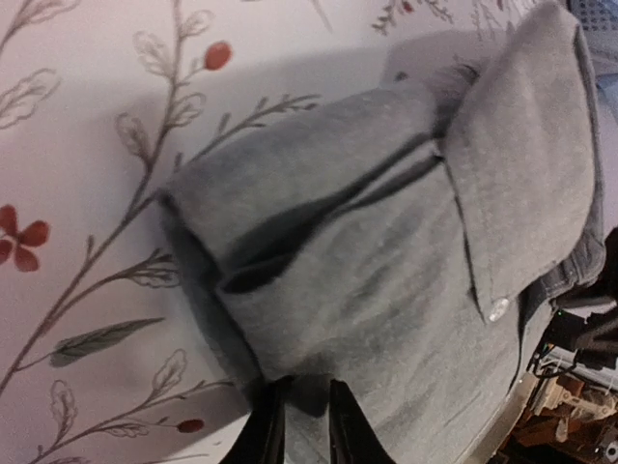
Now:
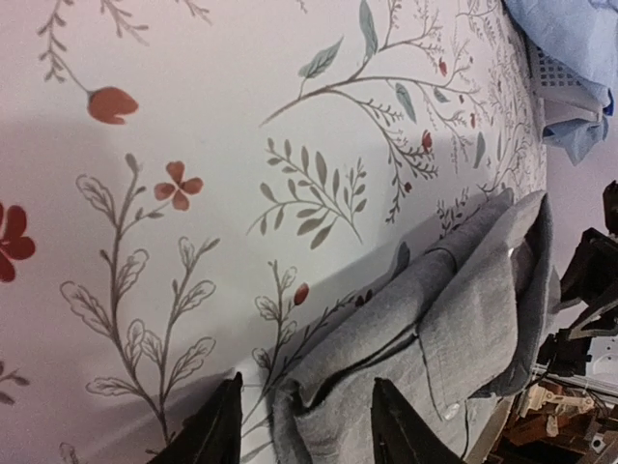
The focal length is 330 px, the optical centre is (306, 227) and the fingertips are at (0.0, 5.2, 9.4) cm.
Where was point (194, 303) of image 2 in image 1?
[46, 15]
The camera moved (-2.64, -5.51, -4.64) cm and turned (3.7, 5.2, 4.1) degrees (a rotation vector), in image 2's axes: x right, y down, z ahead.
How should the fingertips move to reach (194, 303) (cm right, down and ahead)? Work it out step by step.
Same point in image 1: (46, 15)
Lens distortion: too large to triangulate
Estimated depth ≈ 8.4 cm
Right of the camera = (x - centre x) * depth / focal length = (194 - 306) * 8.4 / 330 = -2.9 cm
Down from the camera = (y - centre y) * depth / focal length = (303 - 227) * 8.4 / 330 = 1.9 cm
Offset = (right, down, depth) - fingertips = (-2.9, 1.9, 8.4) - (0.0, 5.2, 9.4) = (-2.9, -3.3, -1.0) cm
Would the fingertips close on that exact spot? no
